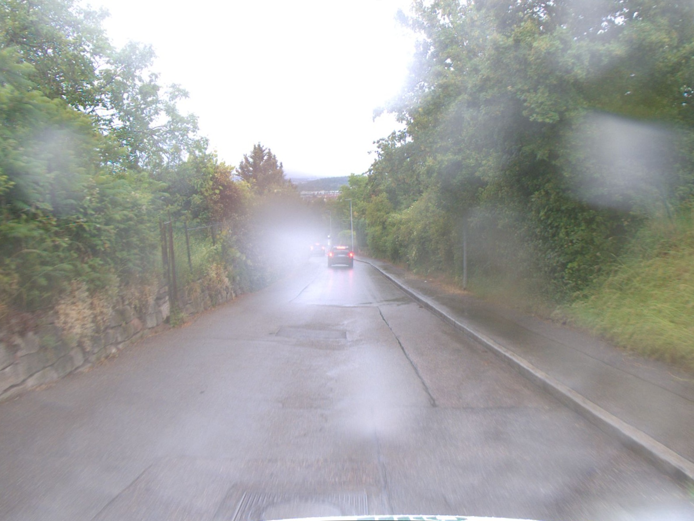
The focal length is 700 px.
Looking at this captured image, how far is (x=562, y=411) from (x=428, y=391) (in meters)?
1.49

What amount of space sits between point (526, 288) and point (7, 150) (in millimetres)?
11518

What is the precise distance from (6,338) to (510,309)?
10234 mm

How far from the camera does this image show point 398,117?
806 inches

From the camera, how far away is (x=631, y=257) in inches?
422

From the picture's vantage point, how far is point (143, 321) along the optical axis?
11272 mm

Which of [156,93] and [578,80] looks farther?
[156,93]

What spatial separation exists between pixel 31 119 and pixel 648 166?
9.44m

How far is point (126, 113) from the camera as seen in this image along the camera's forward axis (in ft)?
68.4

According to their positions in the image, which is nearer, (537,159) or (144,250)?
(144,250)

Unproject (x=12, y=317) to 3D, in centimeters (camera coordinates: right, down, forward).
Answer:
(-319, 52, 682)

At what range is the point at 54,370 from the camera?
7.50 meters

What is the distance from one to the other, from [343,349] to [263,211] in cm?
1442

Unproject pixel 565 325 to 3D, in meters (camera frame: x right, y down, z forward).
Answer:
(3.67, 1.04, 11.64)

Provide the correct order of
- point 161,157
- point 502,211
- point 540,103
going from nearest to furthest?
point 540,103
point 502,211
point 161,157

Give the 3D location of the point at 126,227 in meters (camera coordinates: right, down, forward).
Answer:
(-3.46, -0.49, 11.15)

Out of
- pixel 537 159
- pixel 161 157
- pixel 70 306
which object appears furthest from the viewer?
pixel 161 157

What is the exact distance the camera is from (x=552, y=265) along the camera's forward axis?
13.8 m

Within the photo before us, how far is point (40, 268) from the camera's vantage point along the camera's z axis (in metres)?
7.47

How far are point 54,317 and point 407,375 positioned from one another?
408 centimetres

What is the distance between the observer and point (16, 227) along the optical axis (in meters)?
6.94

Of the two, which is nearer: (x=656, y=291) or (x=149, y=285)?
(x=656, y=291)

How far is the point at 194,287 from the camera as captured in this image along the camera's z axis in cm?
1537
